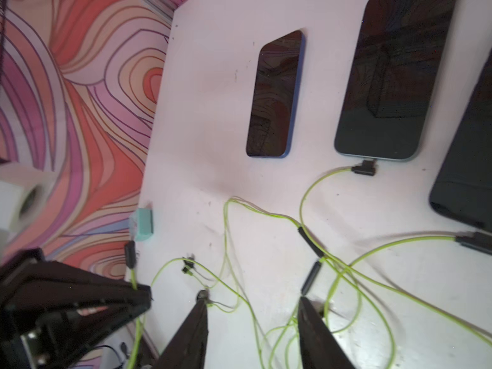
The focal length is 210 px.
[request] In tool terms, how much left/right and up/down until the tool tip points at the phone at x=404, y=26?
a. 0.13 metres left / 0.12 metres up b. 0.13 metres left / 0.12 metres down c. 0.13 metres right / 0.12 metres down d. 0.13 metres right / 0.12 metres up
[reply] d
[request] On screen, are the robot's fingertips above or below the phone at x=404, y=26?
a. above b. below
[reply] b
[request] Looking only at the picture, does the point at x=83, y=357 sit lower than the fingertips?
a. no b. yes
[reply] b
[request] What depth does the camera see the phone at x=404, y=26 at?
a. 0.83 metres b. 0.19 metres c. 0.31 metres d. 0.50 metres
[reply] b
